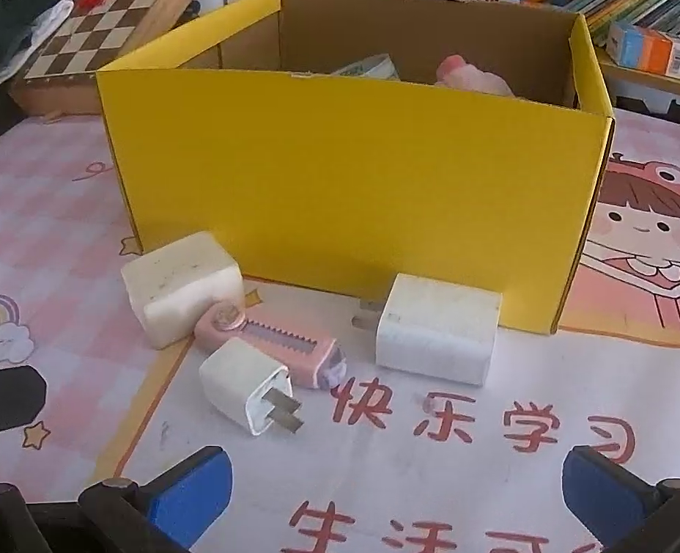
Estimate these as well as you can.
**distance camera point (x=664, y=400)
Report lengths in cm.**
~21.9 centimetres.

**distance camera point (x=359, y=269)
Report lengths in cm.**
~26.5 centimetres.

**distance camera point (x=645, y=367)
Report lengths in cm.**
~23.7 centimetres.

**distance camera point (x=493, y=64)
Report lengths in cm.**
~37.0 centimetres.

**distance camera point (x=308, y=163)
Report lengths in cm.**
~23.5 centimetres.

